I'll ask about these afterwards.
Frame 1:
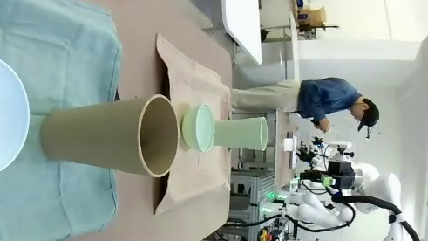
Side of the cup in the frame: left.
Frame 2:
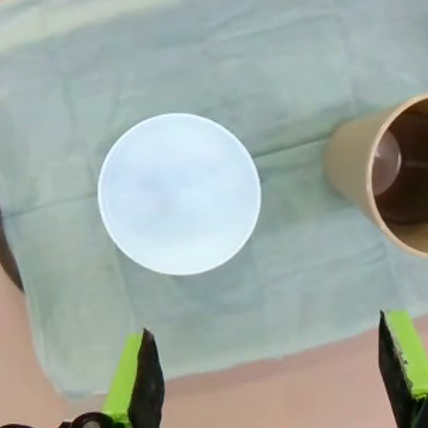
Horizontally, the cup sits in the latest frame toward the right.
